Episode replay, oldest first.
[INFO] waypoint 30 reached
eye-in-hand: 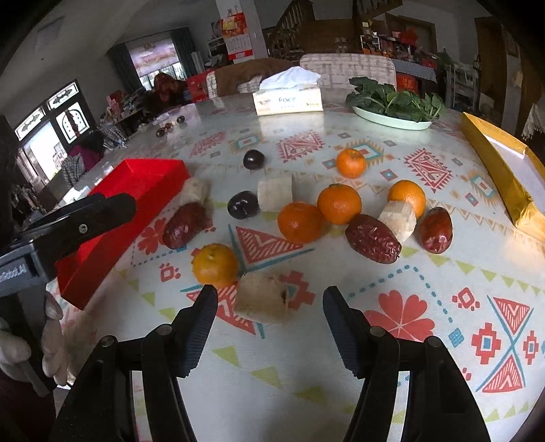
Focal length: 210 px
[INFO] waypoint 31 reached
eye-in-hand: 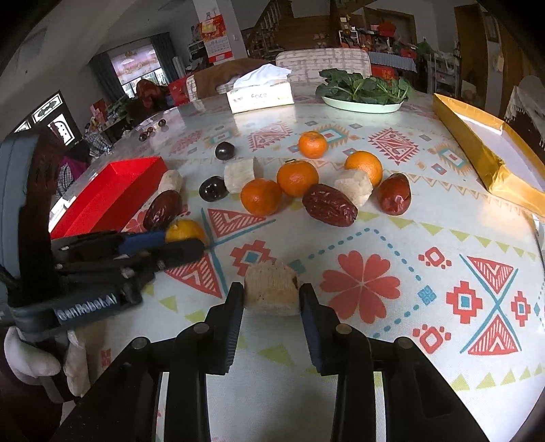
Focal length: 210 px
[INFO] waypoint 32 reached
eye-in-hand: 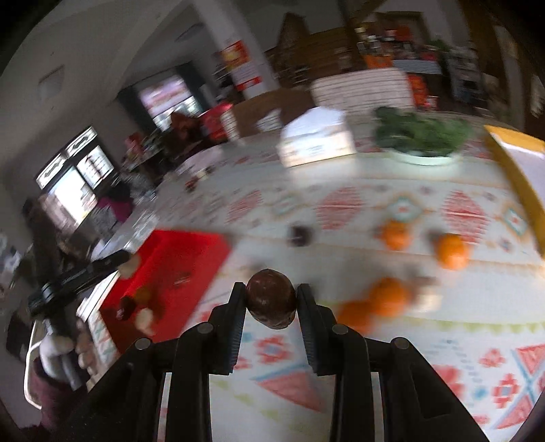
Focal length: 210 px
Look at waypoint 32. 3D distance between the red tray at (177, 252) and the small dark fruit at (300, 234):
10 inches
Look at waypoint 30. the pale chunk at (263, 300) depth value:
4 inches
